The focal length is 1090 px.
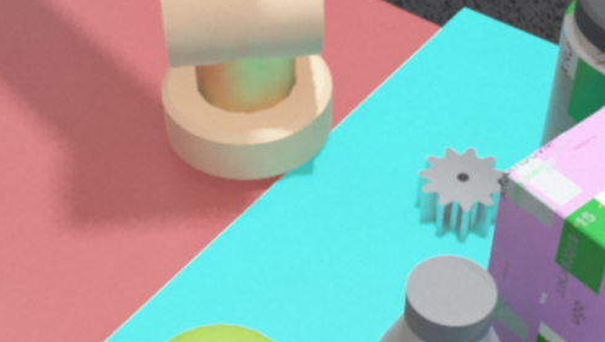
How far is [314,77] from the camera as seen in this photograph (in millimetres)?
609

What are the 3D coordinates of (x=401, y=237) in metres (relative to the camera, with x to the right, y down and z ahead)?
(0.052, 0.035, 0.572)

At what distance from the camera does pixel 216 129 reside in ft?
1.91

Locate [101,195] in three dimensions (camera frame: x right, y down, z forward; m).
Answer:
(-0.112, 0.014, 0.600)

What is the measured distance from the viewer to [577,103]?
0.48 metres

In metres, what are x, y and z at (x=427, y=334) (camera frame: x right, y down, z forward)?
(0.041, 0.054, 0.363)

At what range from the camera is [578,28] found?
0.47 meters

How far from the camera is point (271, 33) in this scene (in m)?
0.54

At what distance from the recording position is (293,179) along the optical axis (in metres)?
0.60

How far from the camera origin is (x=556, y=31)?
99.7 cm

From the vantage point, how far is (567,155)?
384 millimetres

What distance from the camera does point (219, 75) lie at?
57.4 cm

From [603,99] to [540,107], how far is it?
173 mm
